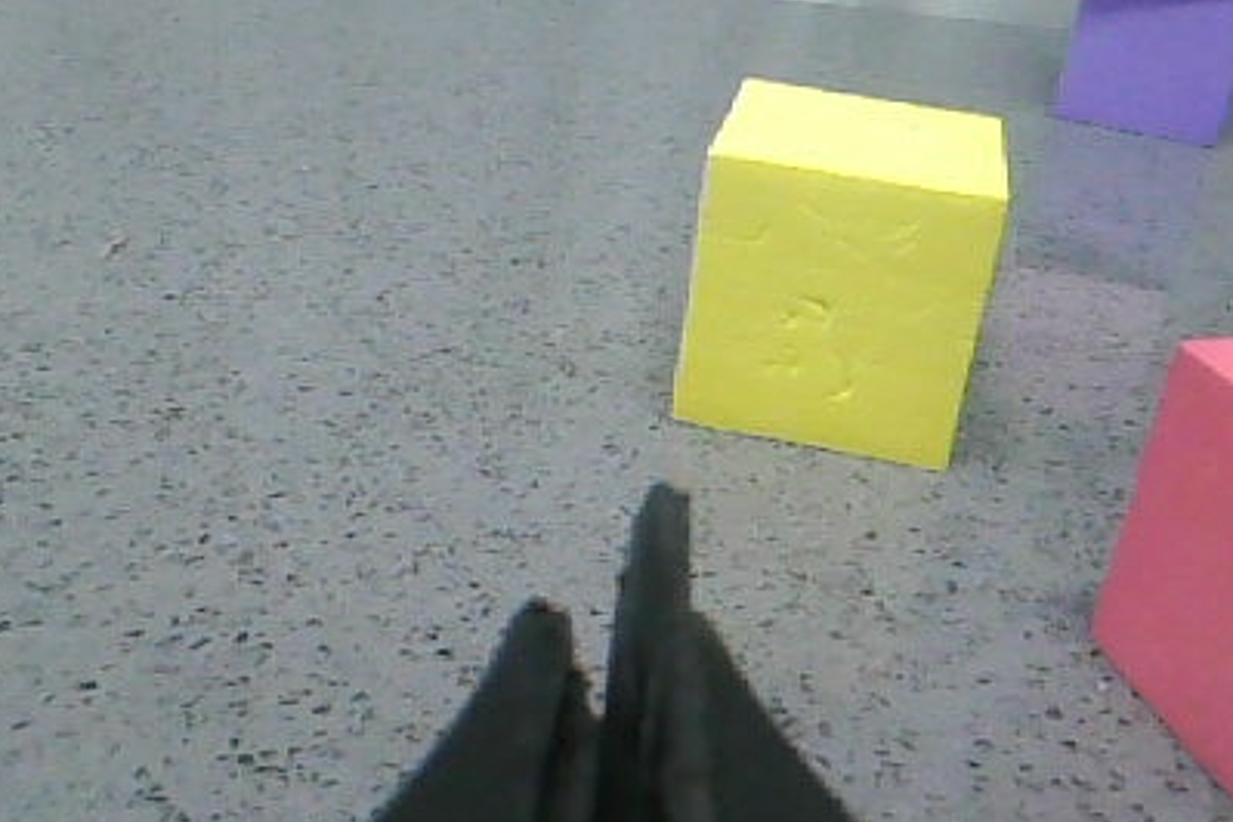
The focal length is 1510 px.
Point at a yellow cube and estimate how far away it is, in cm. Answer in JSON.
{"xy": [854, 211], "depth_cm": 30.1}
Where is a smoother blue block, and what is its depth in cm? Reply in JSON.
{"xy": [1157, 41], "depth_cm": 56.2}
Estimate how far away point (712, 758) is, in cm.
9.4
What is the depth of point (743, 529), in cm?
29.2
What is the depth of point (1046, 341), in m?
0.39
